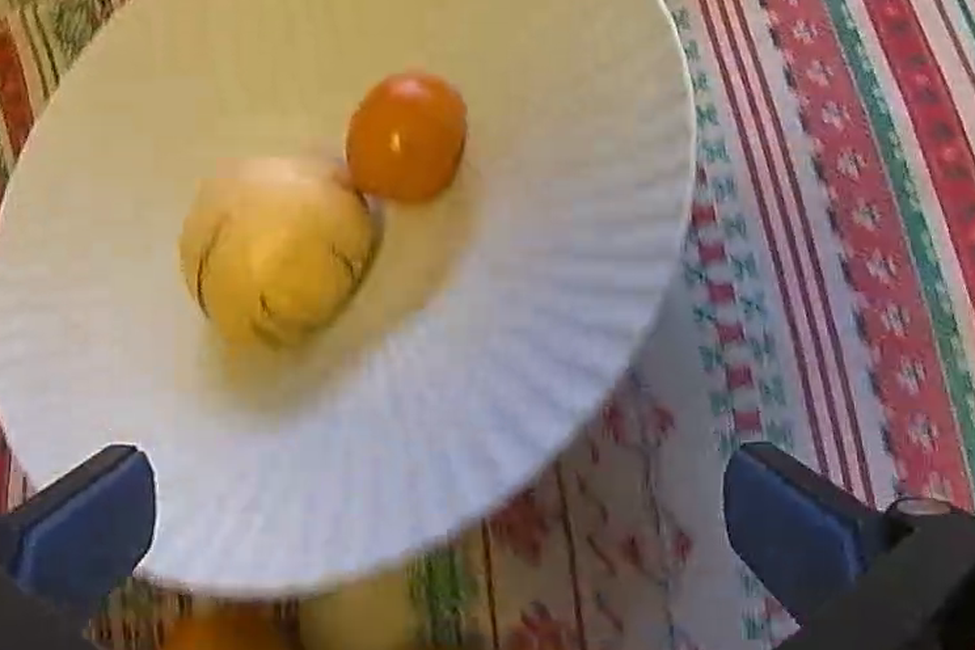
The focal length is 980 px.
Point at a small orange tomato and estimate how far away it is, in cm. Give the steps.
Pixel: (406, 135)
Opposite edges: (390, 200), (422, 73)
Span in the image = sqrt((422 - 390)**2 + (200 - 73)**2) = 131 px
Real span ~ 3.5 cm
Distance from the camera = focal length * real span / span in the image = 980 * 3.5 / 131 = 26.2 cm
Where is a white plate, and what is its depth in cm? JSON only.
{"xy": [501, 312], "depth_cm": 23.8}
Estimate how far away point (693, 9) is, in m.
0.28
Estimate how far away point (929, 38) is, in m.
0.25
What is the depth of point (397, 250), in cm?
27.3
